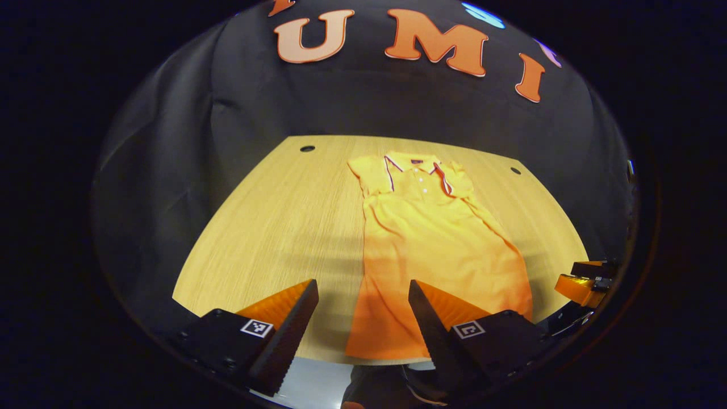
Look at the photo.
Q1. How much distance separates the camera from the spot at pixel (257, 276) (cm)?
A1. It's roughly 24.3 cm from the lens.

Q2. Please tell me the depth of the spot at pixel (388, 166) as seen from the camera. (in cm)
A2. Roughly 50.3 cm.

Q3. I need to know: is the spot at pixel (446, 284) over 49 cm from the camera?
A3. Nope

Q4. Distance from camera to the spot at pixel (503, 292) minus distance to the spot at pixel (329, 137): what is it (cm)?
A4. About -48.6 cm.

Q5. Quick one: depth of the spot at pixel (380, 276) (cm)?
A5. The spot at pixel (380, 276) sits about 25.7 cm away.

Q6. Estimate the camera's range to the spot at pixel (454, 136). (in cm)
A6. Approximately 63.7 cm.

